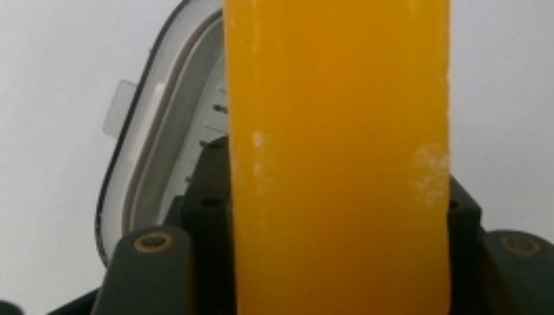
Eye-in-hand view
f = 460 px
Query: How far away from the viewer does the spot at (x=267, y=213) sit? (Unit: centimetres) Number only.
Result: 7.2
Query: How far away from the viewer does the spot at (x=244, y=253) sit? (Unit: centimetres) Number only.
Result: 7.5
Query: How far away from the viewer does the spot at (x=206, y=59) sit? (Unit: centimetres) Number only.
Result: 18.4
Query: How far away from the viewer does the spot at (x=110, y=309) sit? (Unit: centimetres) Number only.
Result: 6.0
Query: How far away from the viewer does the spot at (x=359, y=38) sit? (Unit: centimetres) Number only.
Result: 7.2
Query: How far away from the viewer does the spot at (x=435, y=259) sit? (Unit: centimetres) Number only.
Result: 7.3
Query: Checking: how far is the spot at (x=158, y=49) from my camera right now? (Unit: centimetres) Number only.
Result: 16.4
